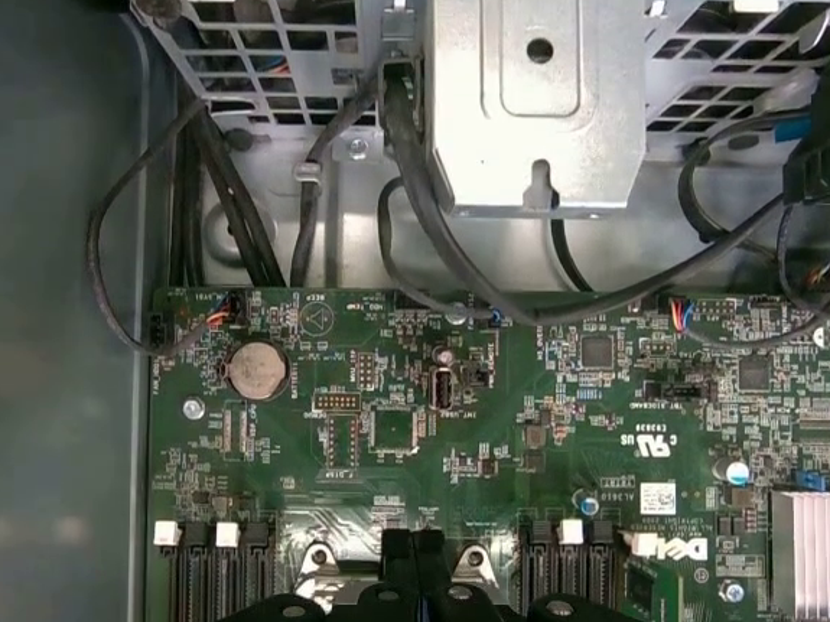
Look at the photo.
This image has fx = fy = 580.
[request] Which is nearest the camera out of the metal drive cage at (536, 98) and the coin battery at (257, 368)? Answer in a sentence.
[reply] Of the two, the metal drive cage at (536, 98) and the coin battery at (257, 368), the one nearest the camera is the metal drive cage.
[request] How wide must the gripper open to fit around the coin battery at (257, 368)? Answer in a sentence.
[reply] Width-wise, the coin battery at (257, 368) comes in at 1.9 cm.
[request] distance from the motherboard at (529, 430) to the coin battery at (257, 368)? Answer in a sentence.
[reply] Taking depth into account, the motherboard at (529, 430) and the coin battery at (257, 368) are 9.9 cm apart.
[request] How far away does the motherboard at (529, 430) sit from the point where this was shot? Answer in a sentence.
[reply] The camera's distance to the motherboard at (529, 430) comes out to 20.5 cm.
